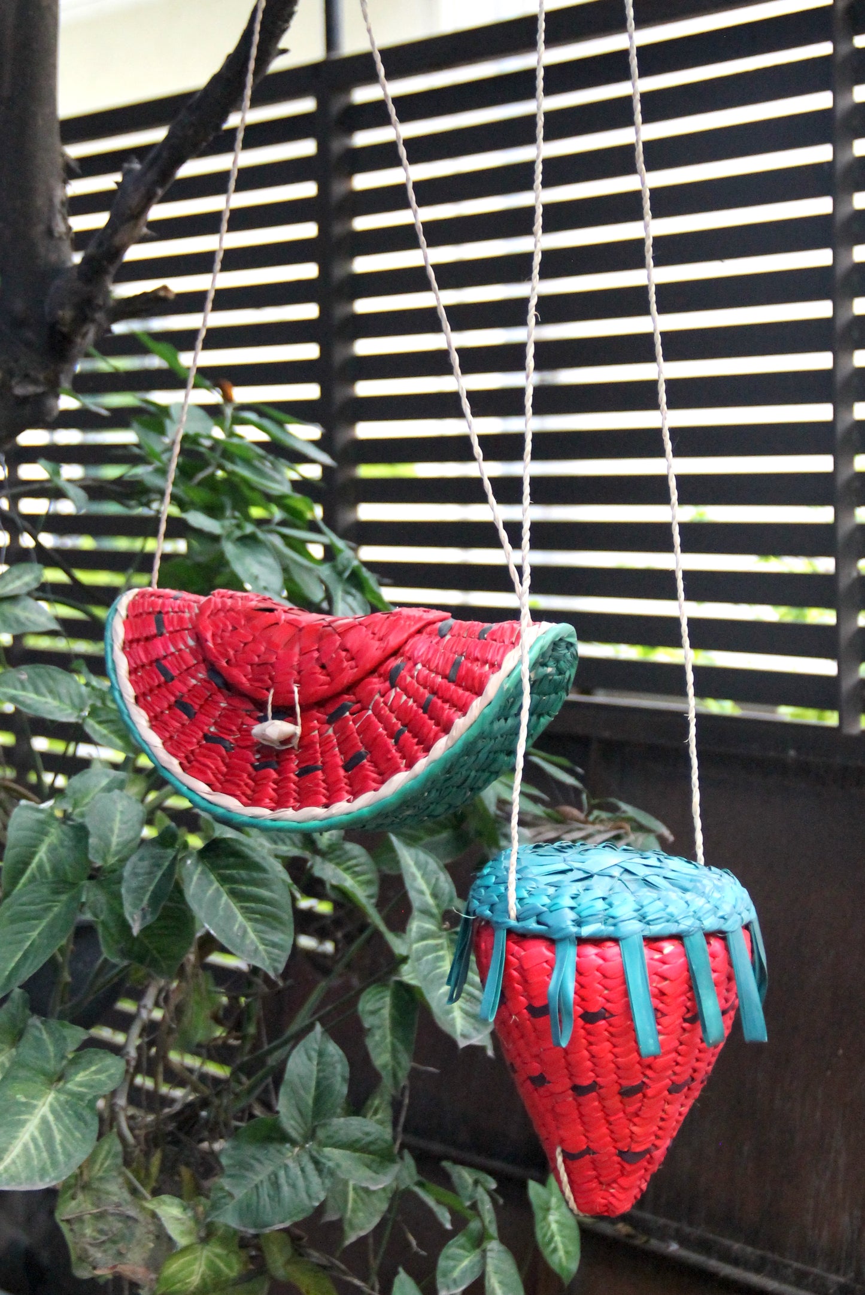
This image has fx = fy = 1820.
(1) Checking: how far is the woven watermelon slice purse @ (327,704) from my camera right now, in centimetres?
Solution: 97.8 cm.
